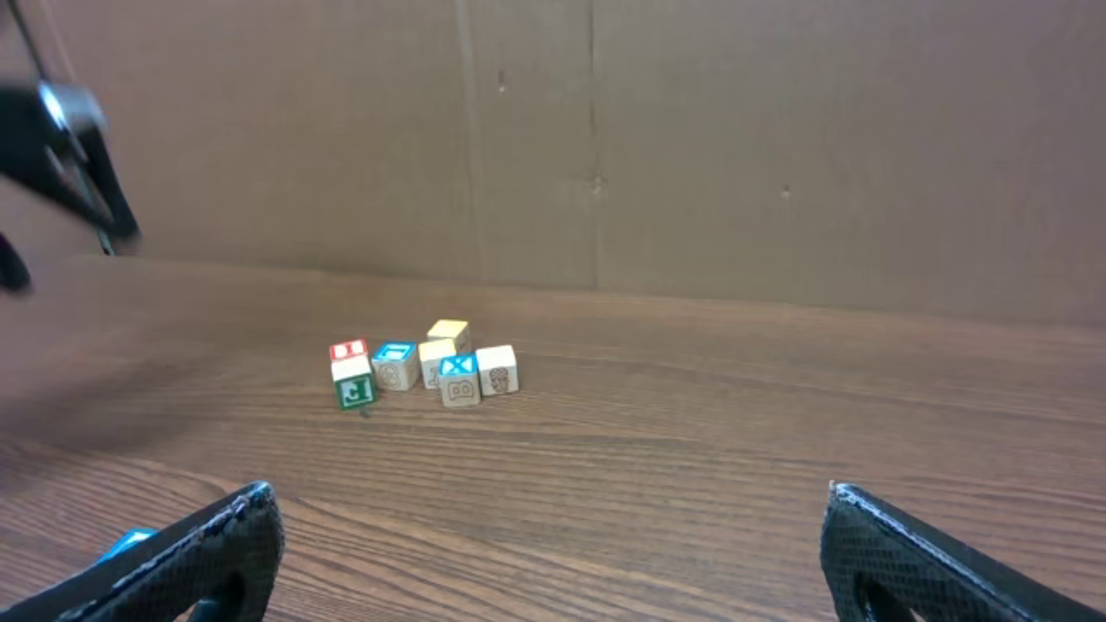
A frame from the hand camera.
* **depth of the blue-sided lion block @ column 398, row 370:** 19in
